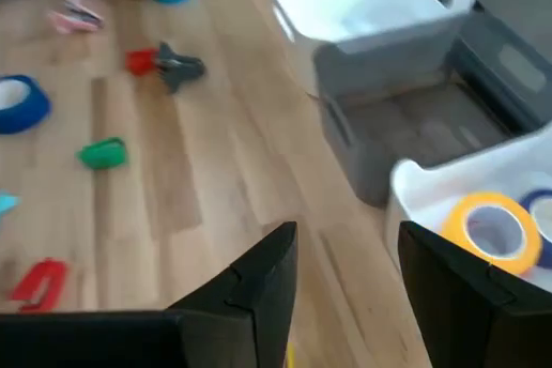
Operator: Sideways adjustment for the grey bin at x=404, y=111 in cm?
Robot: 7.9 to the right
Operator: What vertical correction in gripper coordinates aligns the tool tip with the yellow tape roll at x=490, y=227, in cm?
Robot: 6.5 down
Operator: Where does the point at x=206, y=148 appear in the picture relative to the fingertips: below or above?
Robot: above
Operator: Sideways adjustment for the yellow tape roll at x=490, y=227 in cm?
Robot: 11.1 to the right
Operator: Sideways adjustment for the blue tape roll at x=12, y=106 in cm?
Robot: 30.9 to the left
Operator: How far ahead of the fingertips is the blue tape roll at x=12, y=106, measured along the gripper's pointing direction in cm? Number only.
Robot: 23.6
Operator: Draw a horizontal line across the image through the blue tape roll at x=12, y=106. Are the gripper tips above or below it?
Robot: below
